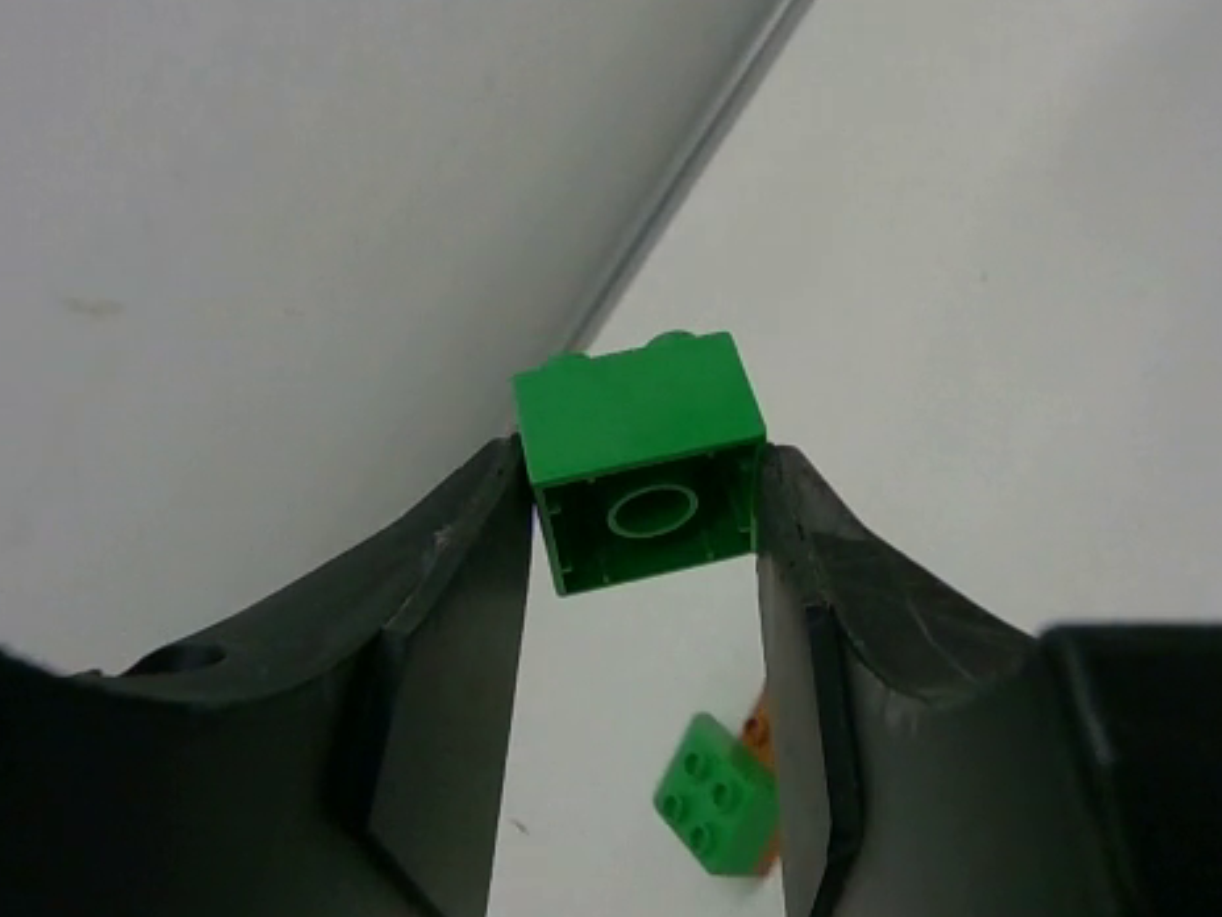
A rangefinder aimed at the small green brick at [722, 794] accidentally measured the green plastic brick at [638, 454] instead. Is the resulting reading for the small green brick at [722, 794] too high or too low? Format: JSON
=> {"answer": "too low"}
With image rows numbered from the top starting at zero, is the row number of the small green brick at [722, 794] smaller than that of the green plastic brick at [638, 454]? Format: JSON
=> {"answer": "no"}
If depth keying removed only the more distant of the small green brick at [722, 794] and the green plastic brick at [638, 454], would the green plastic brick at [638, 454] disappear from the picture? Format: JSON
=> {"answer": "no"}
